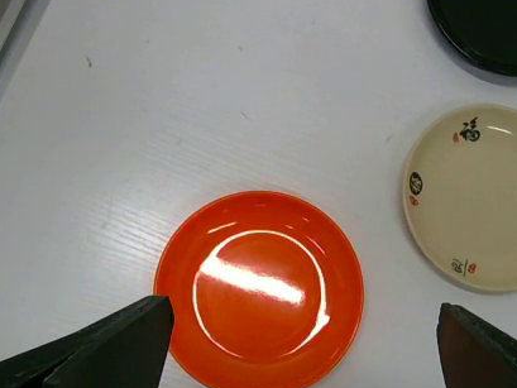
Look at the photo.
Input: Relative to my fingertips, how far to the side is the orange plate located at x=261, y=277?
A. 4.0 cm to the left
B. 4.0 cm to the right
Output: A
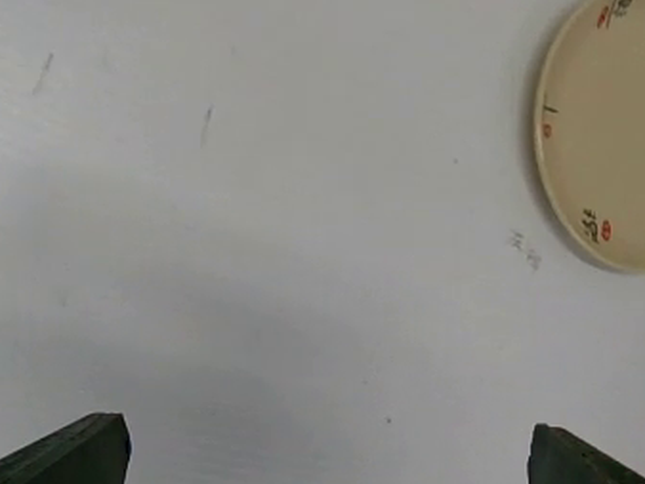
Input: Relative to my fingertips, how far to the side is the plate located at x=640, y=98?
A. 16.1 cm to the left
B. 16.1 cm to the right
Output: B
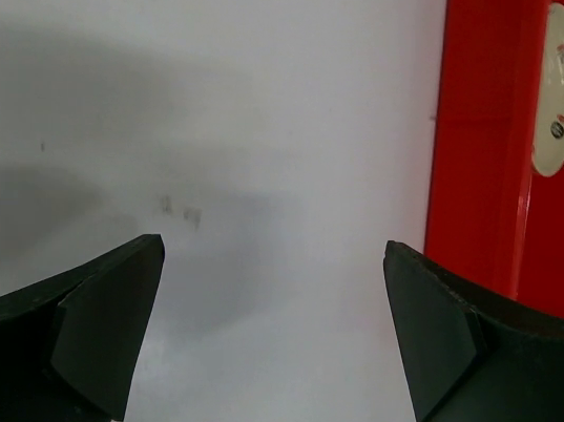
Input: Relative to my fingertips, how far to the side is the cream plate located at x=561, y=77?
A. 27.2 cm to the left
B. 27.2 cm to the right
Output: B
